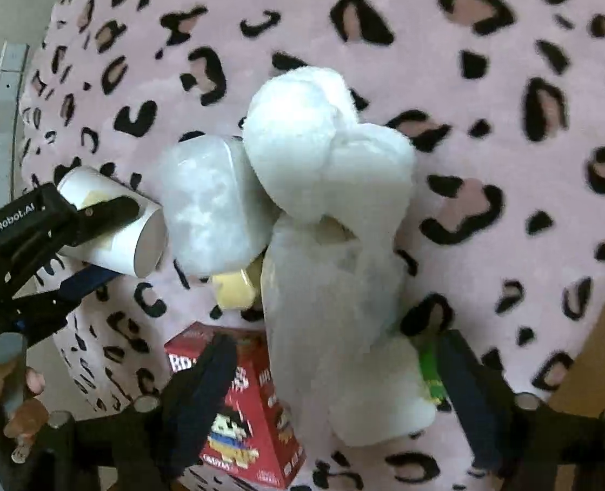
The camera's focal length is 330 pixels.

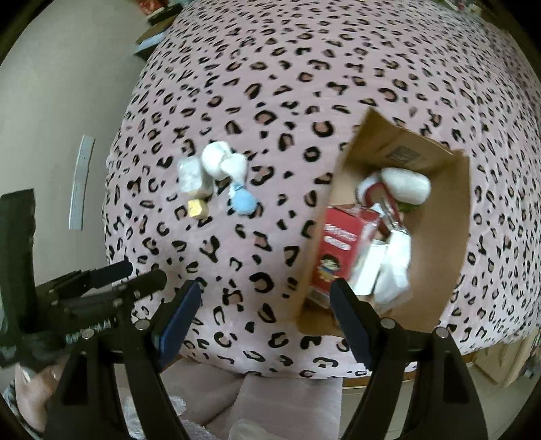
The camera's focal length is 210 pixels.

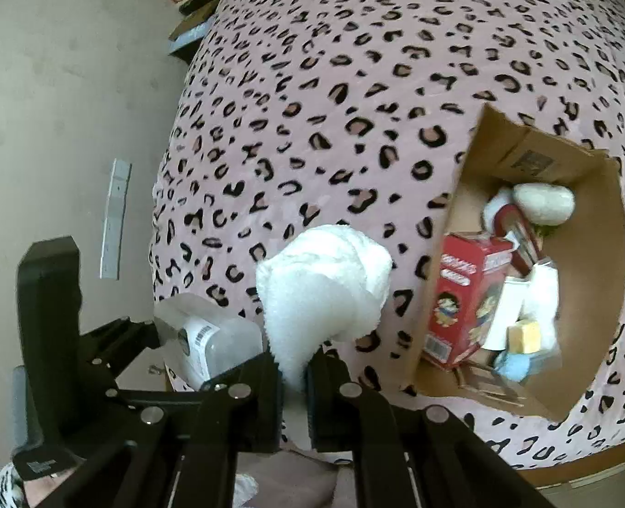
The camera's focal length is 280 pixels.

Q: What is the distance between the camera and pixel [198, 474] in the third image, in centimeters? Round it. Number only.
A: 4
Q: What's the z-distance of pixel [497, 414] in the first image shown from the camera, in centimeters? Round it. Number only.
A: 7
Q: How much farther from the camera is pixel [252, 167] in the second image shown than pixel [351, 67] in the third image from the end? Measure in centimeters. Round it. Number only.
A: 15
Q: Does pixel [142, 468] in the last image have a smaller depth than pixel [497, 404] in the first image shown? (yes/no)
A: Yes.
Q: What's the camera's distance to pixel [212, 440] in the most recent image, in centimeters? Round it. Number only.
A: 5
